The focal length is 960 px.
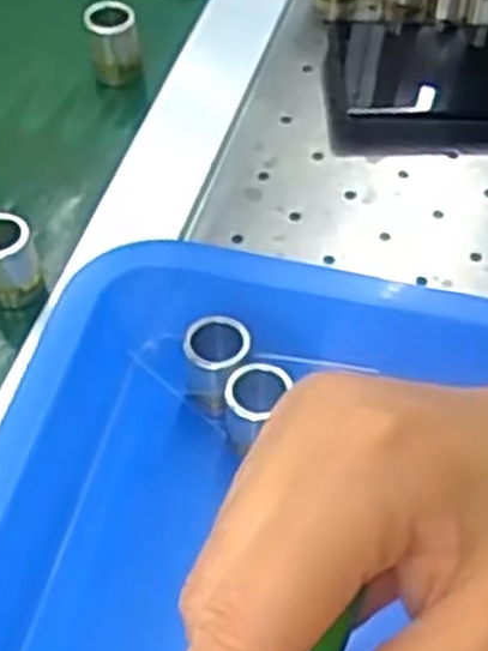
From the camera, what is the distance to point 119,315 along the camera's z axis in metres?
0.348

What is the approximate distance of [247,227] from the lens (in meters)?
0.409

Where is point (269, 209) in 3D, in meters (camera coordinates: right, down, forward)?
(0.011, -0.049, 0.413)

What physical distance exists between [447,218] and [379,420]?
260 millimetres

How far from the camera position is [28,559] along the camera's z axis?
319 millimetres

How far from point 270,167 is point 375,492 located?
28.5 centimetres

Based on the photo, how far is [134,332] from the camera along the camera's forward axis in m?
0.351

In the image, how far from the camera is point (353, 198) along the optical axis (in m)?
0.419

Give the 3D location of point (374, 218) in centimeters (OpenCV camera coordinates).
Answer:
(5.6, -4.5, 41.3)

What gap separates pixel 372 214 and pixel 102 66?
0.151 m

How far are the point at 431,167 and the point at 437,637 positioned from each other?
1.000 feet

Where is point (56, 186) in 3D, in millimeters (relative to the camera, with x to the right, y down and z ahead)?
(-80, -59, 434)

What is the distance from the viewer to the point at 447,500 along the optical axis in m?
0.165

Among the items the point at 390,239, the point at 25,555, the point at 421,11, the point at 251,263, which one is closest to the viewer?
the point at 25,555

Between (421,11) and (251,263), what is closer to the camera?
(251,263)

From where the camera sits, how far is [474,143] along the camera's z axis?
0.440 m

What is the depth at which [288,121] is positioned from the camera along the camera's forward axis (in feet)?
1.476

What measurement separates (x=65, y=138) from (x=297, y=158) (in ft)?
0.348

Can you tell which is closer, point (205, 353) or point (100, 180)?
point (205, 353)

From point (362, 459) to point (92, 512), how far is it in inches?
7.16

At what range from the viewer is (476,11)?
0.487 metres

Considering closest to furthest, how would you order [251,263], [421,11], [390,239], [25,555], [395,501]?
[395,501] → [25,555] → [251,263] → [390,239] → [421,11]

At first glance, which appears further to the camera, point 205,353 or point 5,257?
point 5,257
